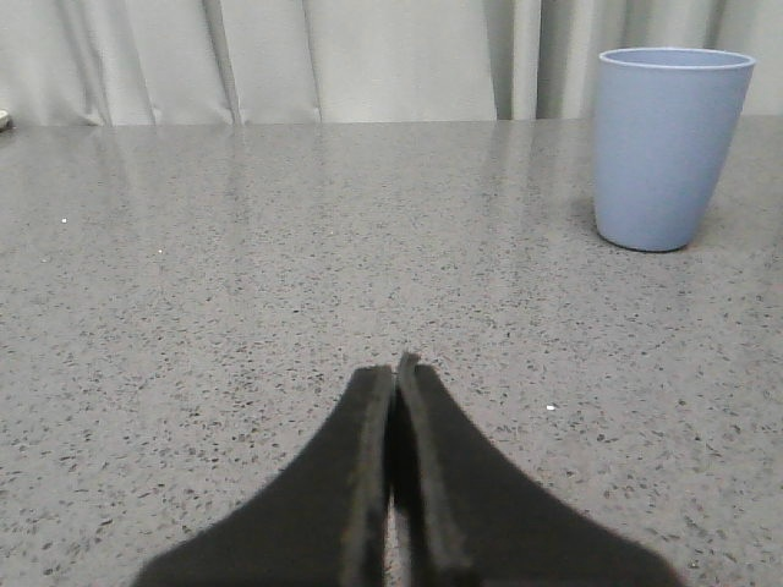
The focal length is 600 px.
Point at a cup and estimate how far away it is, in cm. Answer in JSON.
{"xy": [667, 103], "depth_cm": 30.3}
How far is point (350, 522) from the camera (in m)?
0.07
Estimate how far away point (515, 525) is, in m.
0.07
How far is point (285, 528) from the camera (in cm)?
6.5
